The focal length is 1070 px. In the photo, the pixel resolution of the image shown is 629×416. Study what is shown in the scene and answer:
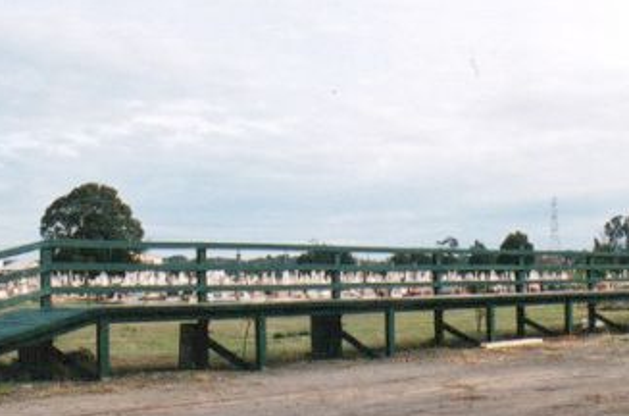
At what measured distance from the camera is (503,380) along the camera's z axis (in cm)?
1503

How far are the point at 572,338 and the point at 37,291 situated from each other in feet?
44.8

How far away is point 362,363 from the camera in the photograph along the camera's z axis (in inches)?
718

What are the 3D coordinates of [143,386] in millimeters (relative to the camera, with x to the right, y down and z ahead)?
(-2290, 2385, 14619)

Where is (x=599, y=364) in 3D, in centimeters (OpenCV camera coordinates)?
(463, 255, 1741)

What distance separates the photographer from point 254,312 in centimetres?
1680

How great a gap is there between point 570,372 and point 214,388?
5.41m

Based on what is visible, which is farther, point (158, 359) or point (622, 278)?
point (622, 278)

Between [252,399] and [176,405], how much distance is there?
0.99m

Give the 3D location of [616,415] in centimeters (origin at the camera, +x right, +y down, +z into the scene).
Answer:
(312, 213, 1107)

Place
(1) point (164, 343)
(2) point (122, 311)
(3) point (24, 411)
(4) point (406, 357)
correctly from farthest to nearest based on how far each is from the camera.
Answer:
(1) point (164, 343), (4) point (406, 357), (2) point (122, 311), (3) point (24, 411)

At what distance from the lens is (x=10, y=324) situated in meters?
14.4

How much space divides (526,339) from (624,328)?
6053mm

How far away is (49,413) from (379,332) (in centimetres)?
1831

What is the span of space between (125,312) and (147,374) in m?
1.14

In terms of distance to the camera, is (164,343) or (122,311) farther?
(164,343)

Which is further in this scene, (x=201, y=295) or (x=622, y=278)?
(x=622, y=278)

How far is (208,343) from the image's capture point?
17057 mm

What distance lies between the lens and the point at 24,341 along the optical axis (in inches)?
550

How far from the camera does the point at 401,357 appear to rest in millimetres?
19247

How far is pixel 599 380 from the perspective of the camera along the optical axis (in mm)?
14733

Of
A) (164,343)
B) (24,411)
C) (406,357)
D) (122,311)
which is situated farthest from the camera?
(164,343)

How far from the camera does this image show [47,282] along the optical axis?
15.0 m
